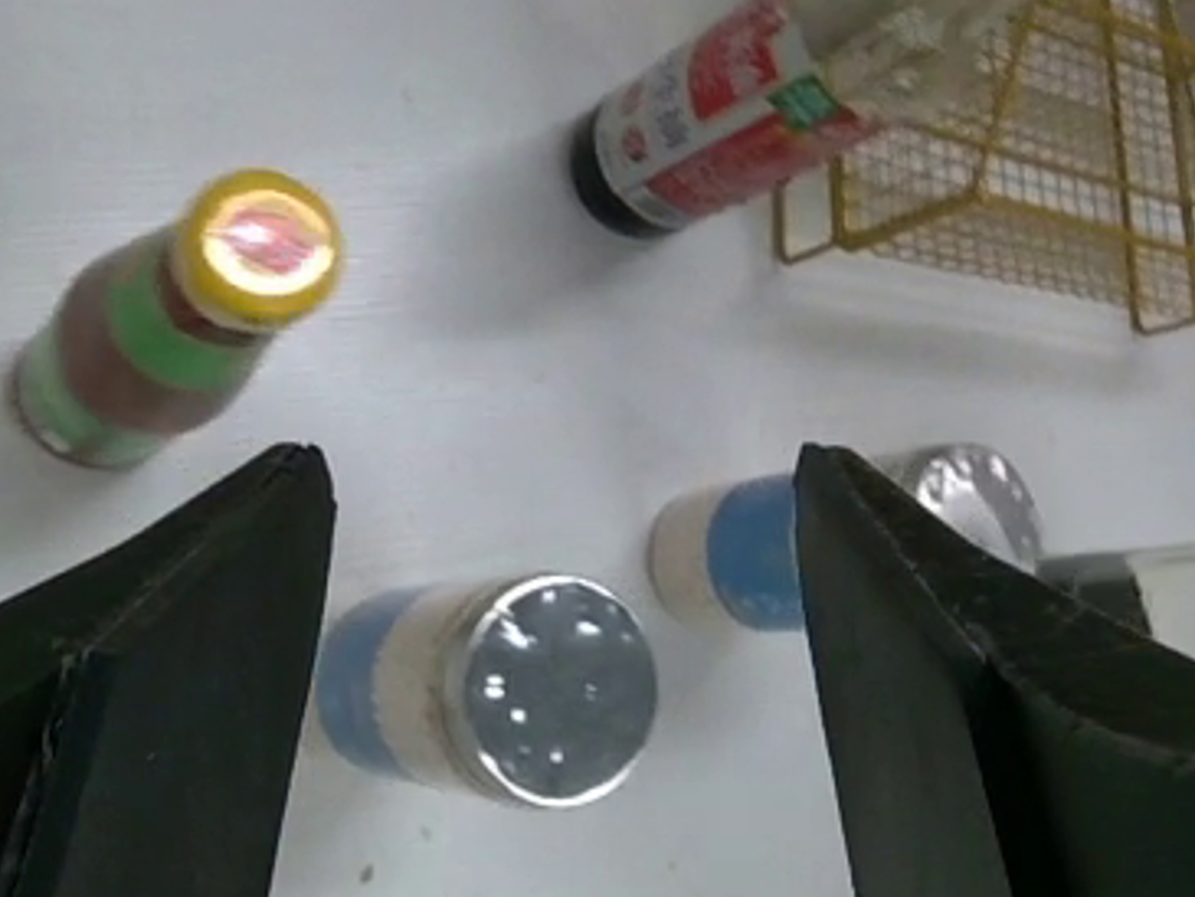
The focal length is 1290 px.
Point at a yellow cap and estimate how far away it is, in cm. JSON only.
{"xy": [257, 243], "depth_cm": 26.2}
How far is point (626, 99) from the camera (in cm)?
49.7
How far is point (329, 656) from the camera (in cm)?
39.5
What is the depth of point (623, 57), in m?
0.562
